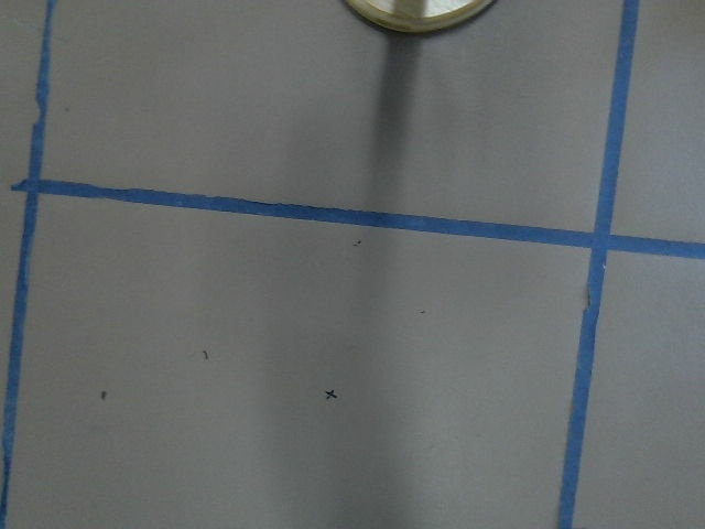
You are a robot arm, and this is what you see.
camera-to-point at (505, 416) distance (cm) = 34
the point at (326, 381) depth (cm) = 35
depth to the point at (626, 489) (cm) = 34
